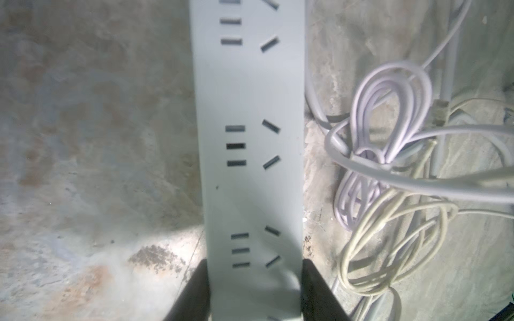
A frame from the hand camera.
[request] What's the horizontal offset of the long white power strip at [250, 97] from the tool tip in this view?
[reply] left by 0.1 centimetres
[request] How far does the long white power strip at [250, 97] lie from the point of view of this shot?
[reply] 6.8 centimetres
[request] Up or down, going by the wrist camera, to point the end effector at the long white power strip at [250, 97]?
[reply] up
